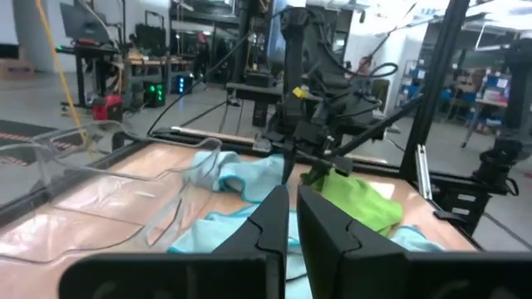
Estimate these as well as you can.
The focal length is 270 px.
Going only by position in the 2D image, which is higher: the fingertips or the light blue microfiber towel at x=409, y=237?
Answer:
the fingertips
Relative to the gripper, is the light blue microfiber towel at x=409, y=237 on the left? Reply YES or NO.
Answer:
NO
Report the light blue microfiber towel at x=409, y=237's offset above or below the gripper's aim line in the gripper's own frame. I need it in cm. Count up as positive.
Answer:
-20.9
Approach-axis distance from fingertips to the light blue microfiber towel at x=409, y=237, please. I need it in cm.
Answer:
24.7
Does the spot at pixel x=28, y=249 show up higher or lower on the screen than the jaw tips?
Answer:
lower
